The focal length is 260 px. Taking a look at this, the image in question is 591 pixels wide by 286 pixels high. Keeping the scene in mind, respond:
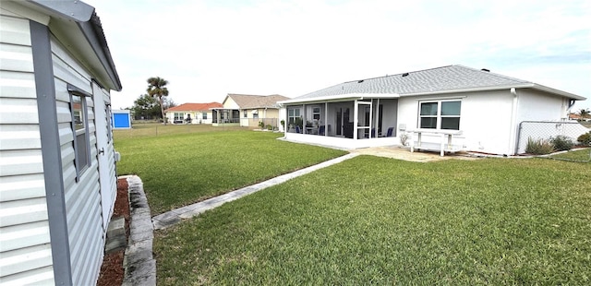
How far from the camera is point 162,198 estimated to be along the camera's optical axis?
6082mm

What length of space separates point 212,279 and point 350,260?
1.65 m

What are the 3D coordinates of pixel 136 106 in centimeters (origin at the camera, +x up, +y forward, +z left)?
(903, 6500, 3946)

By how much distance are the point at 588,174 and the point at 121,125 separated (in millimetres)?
44008

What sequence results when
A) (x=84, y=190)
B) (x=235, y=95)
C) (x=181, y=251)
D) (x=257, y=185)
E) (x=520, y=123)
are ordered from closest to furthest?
1. (x=84, y=190)
2. (x=181, y=251)
3. (x=257, y=185)
4. (x=520, y=123)
5. (x=235, y=95)

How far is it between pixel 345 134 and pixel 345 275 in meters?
14.1

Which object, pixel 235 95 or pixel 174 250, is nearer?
pixel 174 250

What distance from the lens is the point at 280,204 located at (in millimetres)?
5422

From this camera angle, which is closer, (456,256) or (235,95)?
(456,256)

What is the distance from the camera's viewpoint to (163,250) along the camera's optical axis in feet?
12.1

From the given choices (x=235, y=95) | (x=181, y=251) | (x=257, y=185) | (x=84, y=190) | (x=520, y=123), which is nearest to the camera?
(x=84, y=190)

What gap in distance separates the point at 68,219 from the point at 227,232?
93.2 inches

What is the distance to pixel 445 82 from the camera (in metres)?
12.9

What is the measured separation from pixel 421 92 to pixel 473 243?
10532 mm

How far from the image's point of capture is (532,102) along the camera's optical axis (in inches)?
447

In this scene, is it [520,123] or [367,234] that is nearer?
[367,234]

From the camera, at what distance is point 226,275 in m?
3.06

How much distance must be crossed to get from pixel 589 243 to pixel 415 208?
2.21 meters

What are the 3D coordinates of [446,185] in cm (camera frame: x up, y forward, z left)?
(-104, 635, -365)

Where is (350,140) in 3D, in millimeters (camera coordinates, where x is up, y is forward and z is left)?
(120, 13586, -2845)

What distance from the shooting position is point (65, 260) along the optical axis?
6.19 ft

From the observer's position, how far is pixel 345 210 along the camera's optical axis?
4.93 meters

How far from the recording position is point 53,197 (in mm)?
1794
